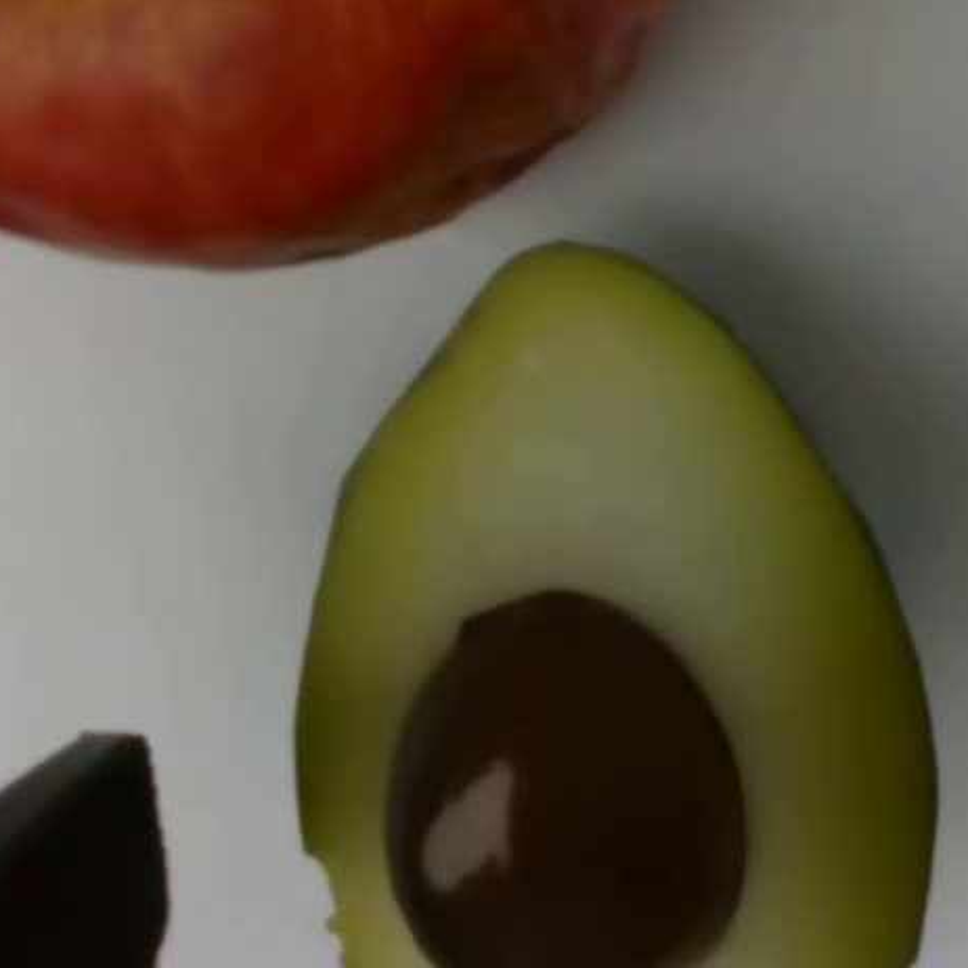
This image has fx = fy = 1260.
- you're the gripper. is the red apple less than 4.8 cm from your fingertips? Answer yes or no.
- No.
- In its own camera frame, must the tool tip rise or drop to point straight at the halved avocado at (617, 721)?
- Up.
